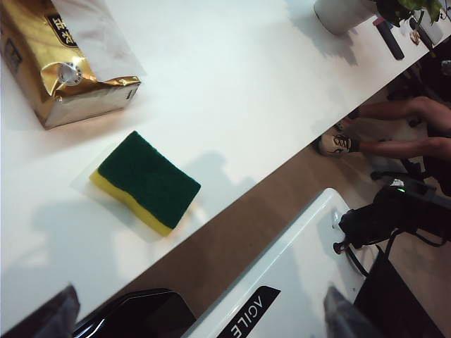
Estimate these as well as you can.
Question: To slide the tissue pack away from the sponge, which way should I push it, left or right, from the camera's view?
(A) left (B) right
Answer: (A) left

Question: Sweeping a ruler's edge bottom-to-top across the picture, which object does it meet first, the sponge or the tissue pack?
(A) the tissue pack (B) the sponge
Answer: (B) the sponge

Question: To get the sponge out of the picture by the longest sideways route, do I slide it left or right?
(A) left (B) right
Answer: (B) right

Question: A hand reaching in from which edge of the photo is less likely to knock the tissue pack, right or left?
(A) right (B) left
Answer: (A) right

